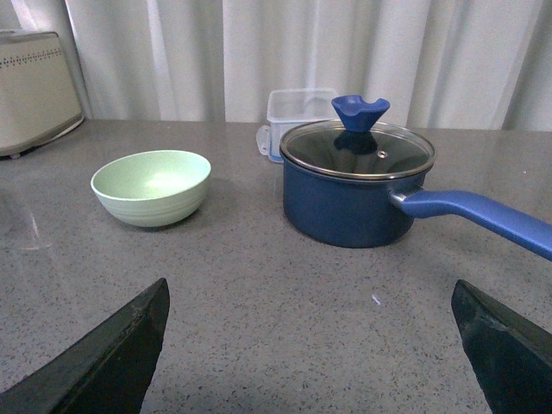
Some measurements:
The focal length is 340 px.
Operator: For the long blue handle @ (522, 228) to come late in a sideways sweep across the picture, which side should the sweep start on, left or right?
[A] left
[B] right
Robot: [A]
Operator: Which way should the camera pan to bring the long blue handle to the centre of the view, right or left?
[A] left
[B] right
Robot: [B]
